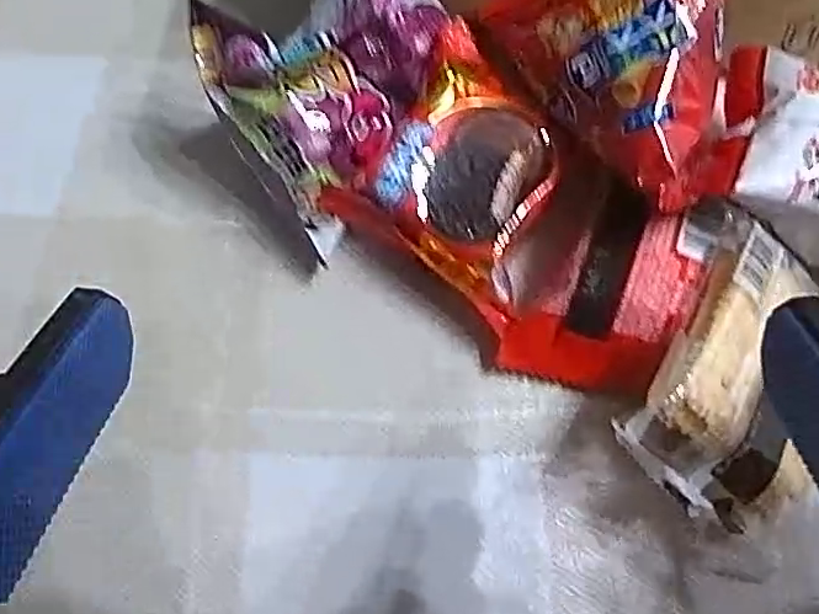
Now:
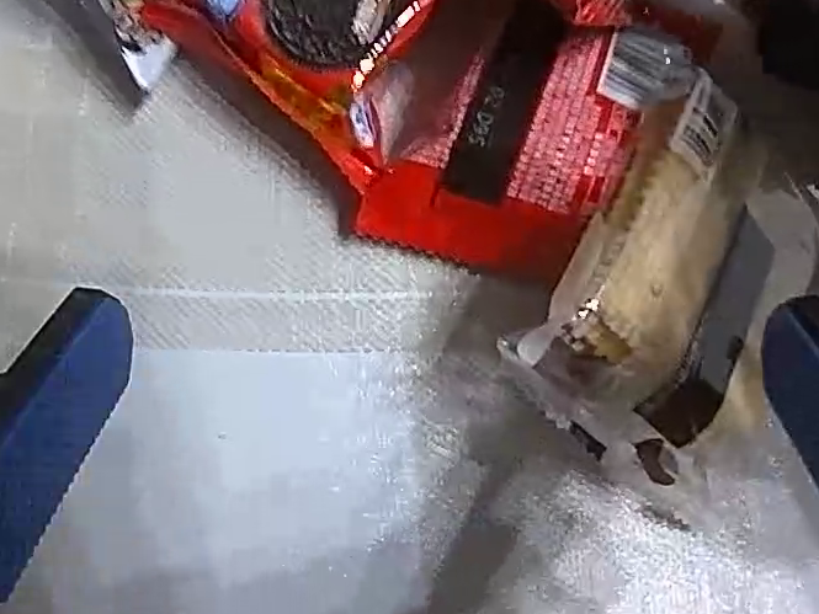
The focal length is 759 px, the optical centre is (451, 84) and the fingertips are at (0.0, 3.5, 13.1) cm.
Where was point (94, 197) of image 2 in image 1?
[278, 344]
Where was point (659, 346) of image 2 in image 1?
[728, 424]
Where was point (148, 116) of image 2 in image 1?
[323, 280]
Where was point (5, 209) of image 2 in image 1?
[199, 352]
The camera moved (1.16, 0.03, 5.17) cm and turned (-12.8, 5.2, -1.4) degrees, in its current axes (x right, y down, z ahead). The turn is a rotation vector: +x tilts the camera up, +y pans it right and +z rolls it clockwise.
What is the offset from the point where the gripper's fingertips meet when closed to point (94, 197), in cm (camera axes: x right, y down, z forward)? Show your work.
Match in image 1: (278, 344)
Lens distortion: too large to triangulate
Depth ≈ 15.3 cm
Right of the camera ≈ -7.9 cm
Down from the camera ≈ 2.5 cm
Offset = (right, down, depth) - fingertips = (-7.9, 2.5, 15.3) - (0.0, 3.5, 13.1) = (-7.9, -1.0, 2.2) cm
Between the fingers? no
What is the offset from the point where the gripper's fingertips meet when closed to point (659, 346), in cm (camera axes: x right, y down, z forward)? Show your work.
Match in image 1: (728, 424)
Lens distortion: too large to triangulate
Depth ≈ 12.2 cm
Right of the camera ≈ 3.6 cm
Down from the camera ≈ 4.5 cm
Offset = (right, down, depth) - fingertips = (3.6, 4.5, 12.2) - (0.0, 3.5, 13.1) = (3.6, 1.0, -0.9) cm
Between the fingers? maybe
